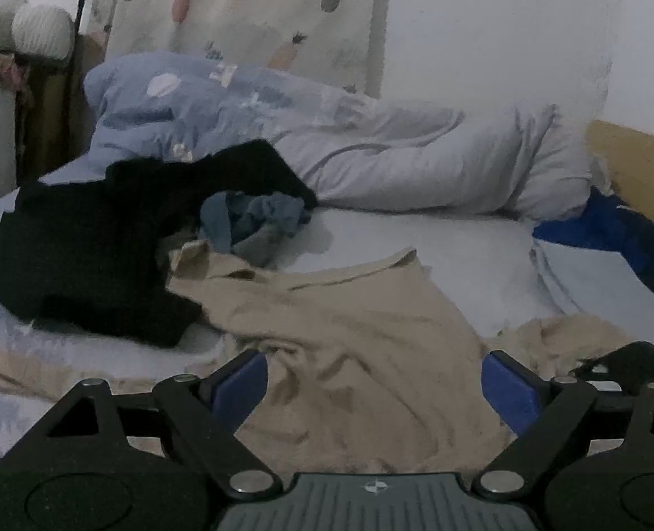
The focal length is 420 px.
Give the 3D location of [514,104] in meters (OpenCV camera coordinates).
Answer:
(0.506, -0.447, 1.021)

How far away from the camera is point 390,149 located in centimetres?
97.4

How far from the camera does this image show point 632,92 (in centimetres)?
124.2

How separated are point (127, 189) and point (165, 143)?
1.183 ft

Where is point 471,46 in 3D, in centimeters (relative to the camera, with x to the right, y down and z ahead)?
(51.3, -81.1, 133.6)

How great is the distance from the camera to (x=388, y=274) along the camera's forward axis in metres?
0.645

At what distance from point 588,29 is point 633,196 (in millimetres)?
729

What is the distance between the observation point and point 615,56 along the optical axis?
131.4cm

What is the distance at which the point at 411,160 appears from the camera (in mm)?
944

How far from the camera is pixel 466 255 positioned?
80.5 centimetres

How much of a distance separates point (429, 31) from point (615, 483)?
1.575m

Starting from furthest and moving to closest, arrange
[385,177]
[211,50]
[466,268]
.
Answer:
[211,50]
[385,177]
[466,268]

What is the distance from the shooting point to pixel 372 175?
0.919m

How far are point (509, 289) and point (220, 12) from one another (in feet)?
4.335

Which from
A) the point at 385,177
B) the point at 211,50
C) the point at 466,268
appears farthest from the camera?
the point at 211,50

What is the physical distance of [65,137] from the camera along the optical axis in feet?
4.185

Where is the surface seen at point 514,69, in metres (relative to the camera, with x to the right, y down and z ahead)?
(0.692, -0.749, 1.362)

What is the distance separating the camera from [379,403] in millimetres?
384

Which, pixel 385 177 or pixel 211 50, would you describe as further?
pixel 211 50

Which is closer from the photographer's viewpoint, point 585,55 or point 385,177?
point 385,177

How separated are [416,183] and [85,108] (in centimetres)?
123.1

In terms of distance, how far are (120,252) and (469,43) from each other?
55.02 inches

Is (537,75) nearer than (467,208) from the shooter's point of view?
No
